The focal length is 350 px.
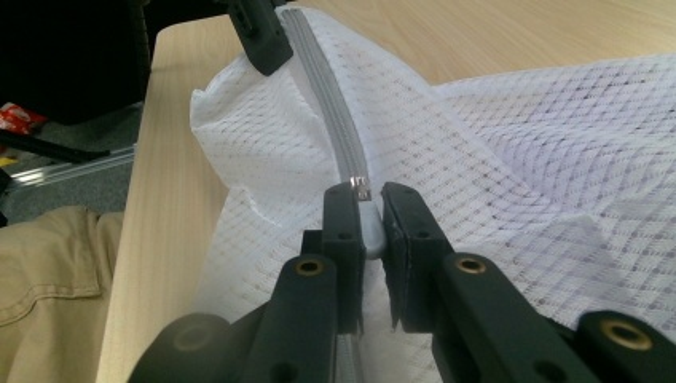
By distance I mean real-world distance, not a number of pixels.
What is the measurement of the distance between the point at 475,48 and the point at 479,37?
0.079 ft

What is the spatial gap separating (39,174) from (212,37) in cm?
131.3

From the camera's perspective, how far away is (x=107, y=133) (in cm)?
141.9

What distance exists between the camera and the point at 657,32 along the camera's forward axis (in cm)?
31.2

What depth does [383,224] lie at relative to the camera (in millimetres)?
96

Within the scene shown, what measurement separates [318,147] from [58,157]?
1471 mm

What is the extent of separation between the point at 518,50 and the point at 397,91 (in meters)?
0.20

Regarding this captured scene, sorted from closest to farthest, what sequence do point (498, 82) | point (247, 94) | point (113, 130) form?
point (247, 94) < point (498, 82) < point (113, 130)

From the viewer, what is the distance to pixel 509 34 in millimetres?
335

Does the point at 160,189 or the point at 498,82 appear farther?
the point at 160,189

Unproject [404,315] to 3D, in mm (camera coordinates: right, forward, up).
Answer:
(15, 79, -28)

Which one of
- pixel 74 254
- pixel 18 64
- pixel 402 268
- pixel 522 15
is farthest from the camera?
pixel 18 64

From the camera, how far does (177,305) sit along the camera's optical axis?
17.8 centimetres

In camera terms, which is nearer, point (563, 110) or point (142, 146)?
point (563, 110)

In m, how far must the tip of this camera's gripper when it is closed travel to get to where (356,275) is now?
0.04

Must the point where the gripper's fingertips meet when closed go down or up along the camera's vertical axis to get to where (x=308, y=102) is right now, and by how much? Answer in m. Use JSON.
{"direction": "up", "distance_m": 0.051}

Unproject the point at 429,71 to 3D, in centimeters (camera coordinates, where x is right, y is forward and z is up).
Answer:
(8.2, 30.5, 10.7)

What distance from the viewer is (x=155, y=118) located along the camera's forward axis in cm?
29.0

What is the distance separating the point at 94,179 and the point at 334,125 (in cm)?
139.3

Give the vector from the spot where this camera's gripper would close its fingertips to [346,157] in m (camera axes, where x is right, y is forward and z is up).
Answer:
(-0.005, 0.016, 0.021)

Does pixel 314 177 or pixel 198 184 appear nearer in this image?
pixel 314 177

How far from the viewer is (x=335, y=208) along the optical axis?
0.307ft

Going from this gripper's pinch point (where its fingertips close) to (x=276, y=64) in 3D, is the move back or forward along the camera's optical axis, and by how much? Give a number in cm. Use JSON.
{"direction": "forward", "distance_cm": 6.2}

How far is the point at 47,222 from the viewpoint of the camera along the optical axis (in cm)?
29.0

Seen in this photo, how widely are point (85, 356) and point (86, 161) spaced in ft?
4.38

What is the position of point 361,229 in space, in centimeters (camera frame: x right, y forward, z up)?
(0.7, 9.4, -1.0)

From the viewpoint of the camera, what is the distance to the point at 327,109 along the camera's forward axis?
14.8 cm
